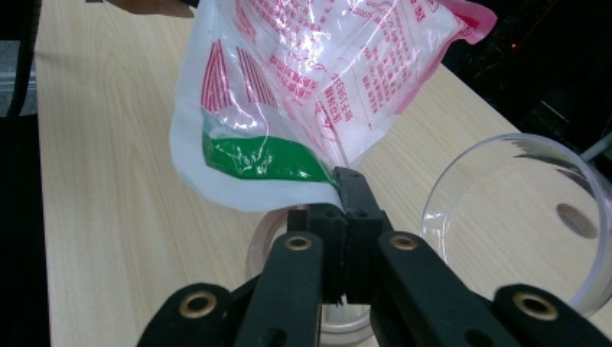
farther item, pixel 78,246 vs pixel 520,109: pixel 520,109
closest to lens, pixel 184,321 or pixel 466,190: pixel 184,321
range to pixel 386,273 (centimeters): 7
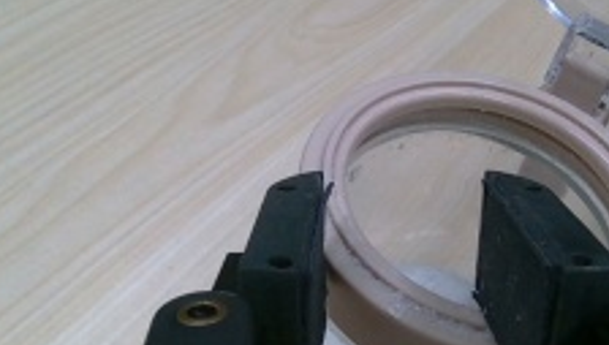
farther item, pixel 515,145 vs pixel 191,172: pixel 191,172
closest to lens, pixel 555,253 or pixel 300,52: pixel 555,253
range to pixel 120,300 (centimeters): 21
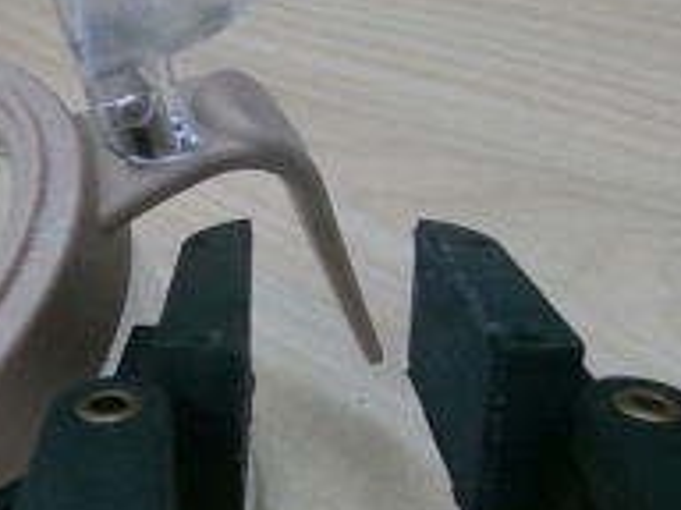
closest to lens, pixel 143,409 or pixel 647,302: pixel 143,409
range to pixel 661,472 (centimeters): 6
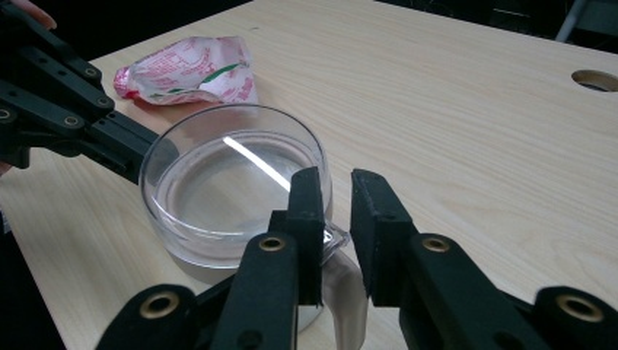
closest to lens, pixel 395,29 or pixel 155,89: pixel 155,89
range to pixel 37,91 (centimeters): 16
